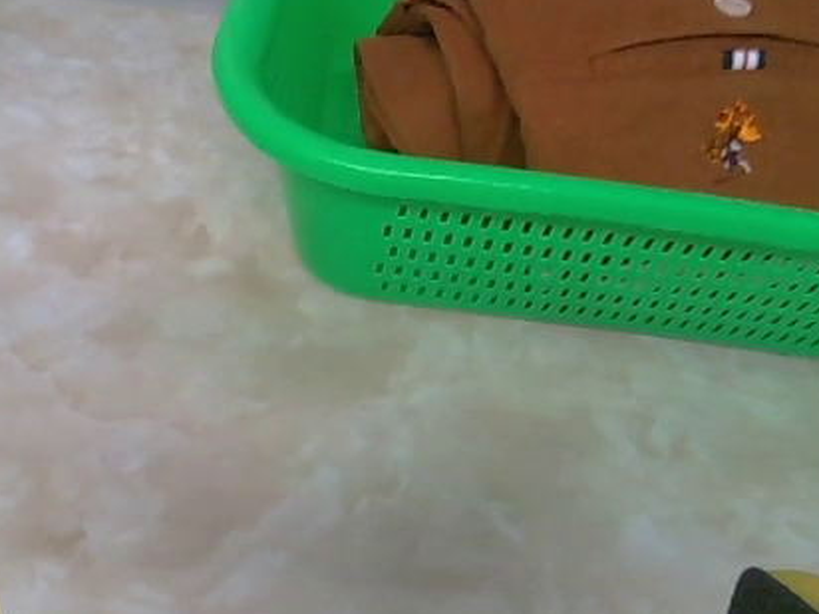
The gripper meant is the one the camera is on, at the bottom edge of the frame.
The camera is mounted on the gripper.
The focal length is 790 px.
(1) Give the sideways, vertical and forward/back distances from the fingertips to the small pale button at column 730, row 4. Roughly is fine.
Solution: 151 mm right, 49 mm up, 276 mm forward
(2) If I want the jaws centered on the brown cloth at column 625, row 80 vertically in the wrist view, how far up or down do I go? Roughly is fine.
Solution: 23 mm up
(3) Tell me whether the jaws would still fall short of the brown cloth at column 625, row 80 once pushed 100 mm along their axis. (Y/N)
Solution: Y
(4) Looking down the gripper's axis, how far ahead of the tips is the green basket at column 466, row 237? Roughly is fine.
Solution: approx. 198 mm
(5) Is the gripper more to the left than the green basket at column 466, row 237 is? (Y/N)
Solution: Y
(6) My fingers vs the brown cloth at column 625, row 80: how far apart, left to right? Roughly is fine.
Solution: 101 mm right
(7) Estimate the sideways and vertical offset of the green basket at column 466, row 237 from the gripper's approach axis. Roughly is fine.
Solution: 36 mm right, 25 mm down
